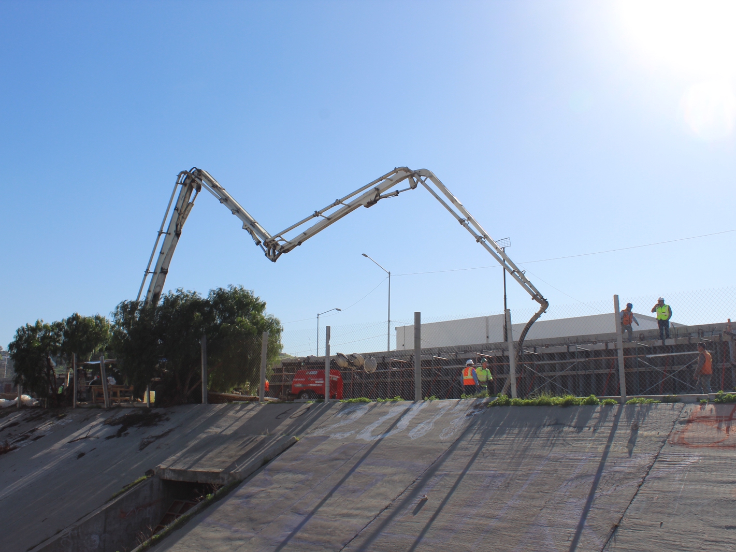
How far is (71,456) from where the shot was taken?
1433 cm

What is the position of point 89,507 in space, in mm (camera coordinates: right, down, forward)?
(-5156, 4299, 10798)

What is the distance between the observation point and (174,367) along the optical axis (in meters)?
16.6

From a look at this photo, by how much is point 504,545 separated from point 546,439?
108 inches

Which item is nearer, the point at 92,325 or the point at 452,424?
the point at 452,424

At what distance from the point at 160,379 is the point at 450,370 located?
11855mm

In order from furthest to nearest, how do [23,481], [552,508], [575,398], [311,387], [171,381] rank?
[311,387]
[171,381]
[23,481]
[575,398]
[552,508]

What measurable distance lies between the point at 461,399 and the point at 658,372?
37.0 feet

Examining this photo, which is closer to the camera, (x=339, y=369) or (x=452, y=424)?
(x=452, y=424)

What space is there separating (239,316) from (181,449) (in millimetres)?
5248

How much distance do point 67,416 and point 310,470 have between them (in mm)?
12818

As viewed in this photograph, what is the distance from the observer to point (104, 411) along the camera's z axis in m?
18.0

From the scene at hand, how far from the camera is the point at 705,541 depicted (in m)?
5.35

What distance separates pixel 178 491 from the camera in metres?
11.1

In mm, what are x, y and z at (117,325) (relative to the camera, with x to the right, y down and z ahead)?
(-7644, 1515, 17791)

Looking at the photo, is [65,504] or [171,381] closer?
[65,504]

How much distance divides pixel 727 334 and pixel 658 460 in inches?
553

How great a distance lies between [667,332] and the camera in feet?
55.0

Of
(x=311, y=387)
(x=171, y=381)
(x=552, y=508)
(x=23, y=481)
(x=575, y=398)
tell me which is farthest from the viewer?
(x=311, y=387)

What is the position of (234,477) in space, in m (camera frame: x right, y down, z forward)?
(-2.21, 3.34, 9.64)

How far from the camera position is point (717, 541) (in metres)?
5.32

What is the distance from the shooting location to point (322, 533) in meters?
7.24

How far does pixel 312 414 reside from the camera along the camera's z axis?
1267cm
